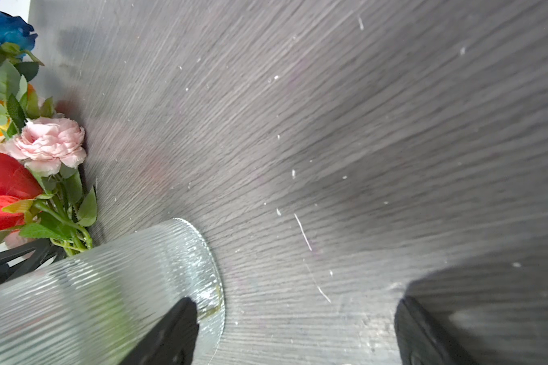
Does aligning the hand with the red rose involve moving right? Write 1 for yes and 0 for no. 0
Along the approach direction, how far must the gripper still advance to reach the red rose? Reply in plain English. Around 17.0cm forward.
